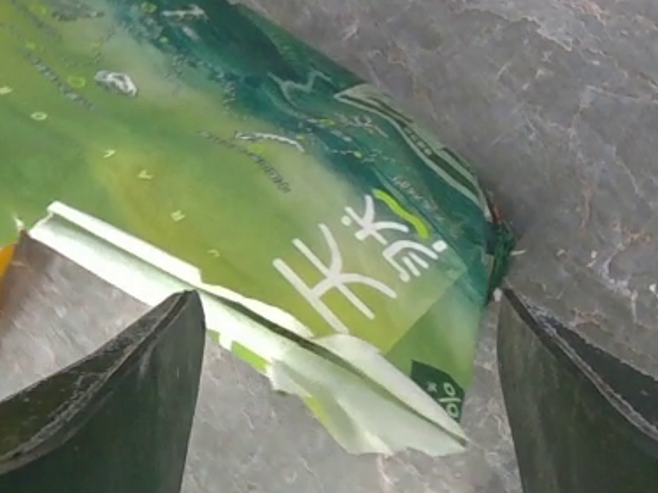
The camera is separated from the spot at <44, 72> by 0.214 m.
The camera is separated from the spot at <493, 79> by 0.388 m.
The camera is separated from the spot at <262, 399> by 0.410 m.
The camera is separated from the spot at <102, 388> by 0.098 m.
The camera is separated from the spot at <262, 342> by 0.180 m.
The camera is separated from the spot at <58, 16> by 0.238 m.
